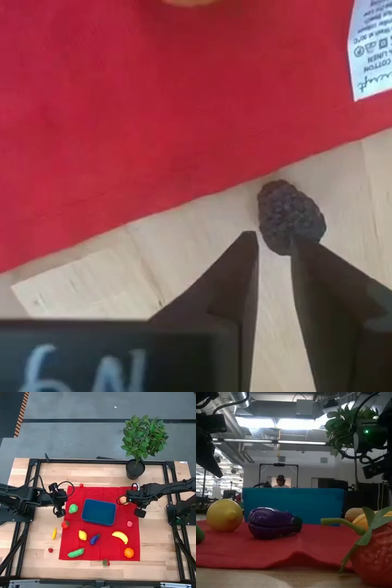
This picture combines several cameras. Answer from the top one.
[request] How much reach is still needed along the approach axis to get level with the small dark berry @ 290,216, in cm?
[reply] 1.7 centimetres
